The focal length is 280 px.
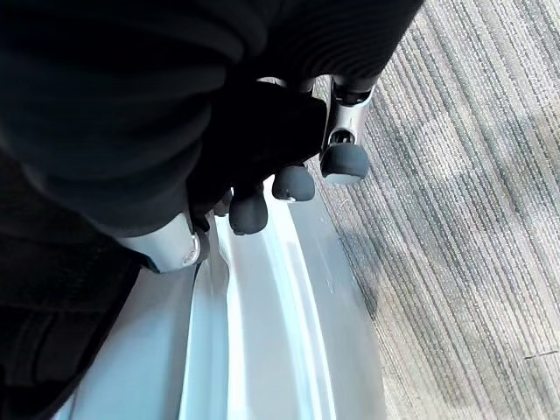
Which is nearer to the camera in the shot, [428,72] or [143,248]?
[143,248]

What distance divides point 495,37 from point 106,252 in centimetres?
39.4

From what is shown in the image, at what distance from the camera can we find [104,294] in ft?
0.310

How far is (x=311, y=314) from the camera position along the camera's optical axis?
0.573 feet

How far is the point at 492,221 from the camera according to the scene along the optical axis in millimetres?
312

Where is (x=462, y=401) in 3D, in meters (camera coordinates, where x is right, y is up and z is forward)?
(0.257, -0.234, 0.362)

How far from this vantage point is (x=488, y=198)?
1.013ft

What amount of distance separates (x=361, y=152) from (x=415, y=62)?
0.274 m

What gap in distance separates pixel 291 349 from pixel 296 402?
2.7 cm

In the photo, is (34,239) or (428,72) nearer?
(34,239)

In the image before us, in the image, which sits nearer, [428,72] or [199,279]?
[199,279]

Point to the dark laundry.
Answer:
(255, 122)

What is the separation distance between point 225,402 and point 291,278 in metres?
0.078

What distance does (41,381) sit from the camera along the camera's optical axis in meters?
0.089

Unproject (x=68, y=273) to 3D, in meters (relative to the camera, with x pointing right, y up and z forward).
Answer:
(-0.065, -0.017, 0.091)

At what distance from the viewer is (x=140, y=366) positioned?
0.105 metres

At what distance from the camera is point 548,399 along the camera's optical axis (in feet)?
1.076

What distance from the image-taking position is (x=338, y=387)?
174 mm
